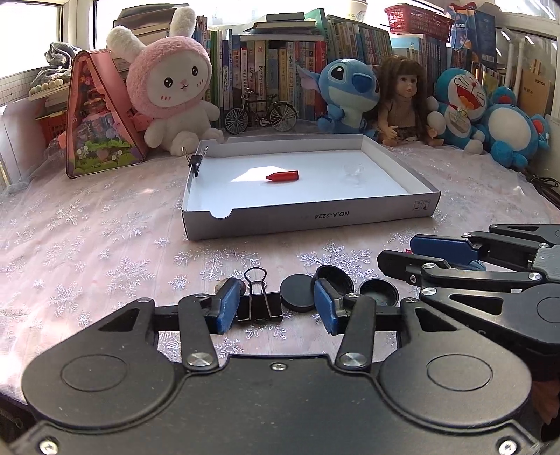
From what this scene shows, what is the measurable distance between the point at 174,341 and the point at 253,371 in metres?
0.13

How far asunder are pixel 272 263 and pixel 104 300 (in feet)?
0.51

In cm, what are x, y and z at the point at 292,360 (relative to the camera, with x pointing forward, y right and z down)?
(6.0, 0.4, 3.6)

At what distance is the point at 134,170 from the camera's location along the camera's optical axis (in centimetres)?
39.8

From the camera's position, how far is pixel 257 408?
4.4cm

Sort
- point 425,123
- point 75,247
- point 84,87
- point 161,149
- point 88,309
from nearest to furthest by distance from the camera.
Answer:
point 88,309, point 75,247, point 84,87, point 161,149, point 425,123

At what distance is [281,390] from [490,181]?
1.890 feet

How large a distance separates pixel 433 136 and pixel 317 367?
2.184 feet

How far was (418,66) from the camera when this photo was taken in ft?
1.53

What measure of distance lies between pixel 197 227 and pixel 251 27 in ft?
1.59

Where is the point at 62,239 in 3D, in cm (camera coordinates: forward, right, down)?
(24.0, -26.7, 2.4)

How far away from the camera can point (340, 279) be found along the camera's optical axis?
20.3 centimetres

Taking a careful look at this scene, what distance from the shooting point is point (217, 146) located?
42.2 centimetres

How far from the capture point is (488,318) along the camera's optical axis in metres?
0.07

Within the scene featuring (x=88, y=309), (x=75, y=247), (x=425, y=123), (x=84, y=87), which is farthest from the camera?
(x=425, y=123)

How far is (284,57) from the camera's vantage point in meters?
0.56

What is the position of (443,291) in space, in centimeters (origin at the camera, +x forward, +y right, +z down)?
(9.6, 7.4, 3.2)

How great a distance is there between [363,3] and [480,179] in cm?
61.2

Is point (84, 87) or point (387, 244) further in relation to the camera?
point (84, 87)

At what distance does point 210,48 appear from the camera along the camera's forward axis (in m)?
0.49

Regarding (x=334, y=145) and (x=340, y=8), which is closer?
(x=334, y=145)

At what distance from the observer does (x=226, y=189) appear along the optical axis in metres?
0.34
